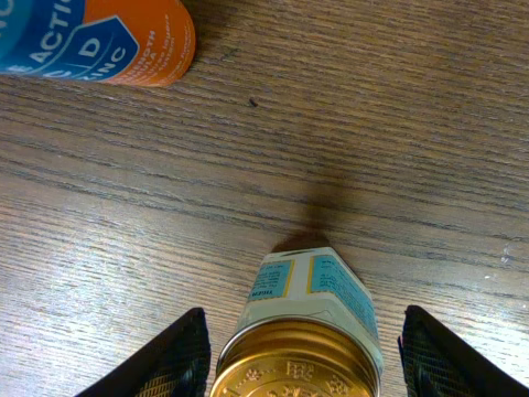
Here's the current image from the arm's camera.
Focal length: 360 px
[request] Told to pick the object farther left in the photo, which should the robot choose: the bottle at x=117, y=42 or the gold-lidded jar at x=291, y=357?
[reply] the bottle
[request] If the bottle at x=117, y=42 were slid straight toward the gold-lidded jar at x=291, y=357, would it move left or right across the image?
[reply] right
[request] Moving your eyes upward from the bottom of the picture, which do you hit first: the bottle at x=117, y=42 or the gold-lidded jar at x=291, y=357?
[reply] the gold-lidded jar
